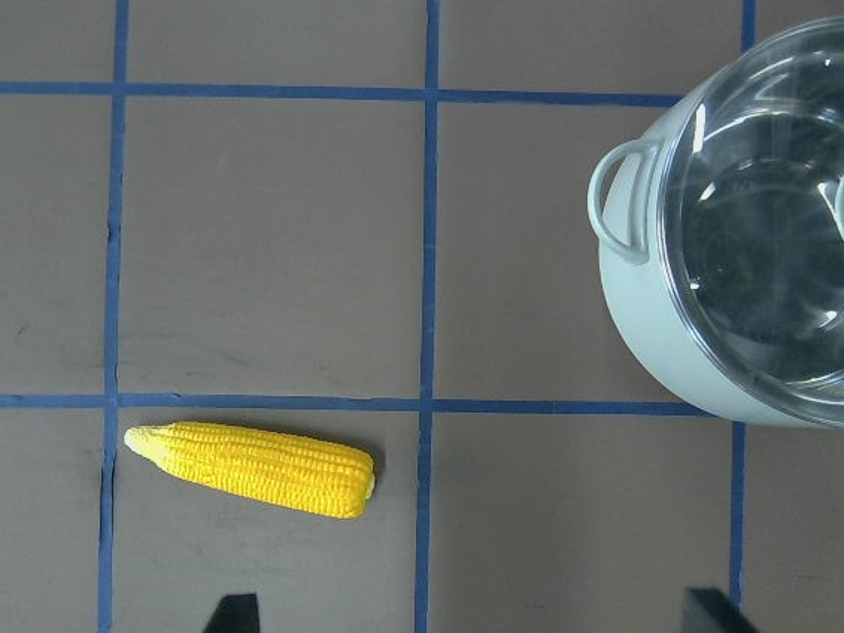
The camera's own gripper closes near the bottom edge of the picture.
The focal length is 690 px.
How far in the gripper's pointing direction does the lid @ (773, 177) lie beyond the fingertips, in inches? 13in
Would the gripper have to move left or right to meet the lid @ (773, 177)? Right
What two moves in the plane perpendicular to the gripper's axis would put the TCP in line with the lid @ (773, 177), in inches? 9in right, 6in up
